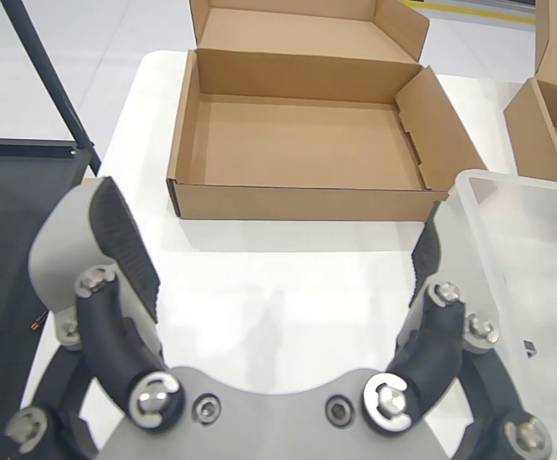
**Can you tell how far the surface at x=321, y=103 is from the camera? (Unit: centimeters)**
44.9 cm

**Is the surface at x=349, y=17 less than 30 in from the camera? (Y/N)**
Y

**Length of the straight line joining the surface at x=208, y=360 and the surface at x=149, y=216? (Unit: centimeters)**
15.6 cm

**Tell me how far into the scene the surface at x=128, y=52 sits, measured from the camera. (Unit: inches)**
49.9 in

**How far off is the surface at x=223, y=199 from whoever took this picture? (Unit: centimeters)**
30.3 cm

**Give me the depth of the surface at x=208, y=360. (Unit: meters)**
0.275 m

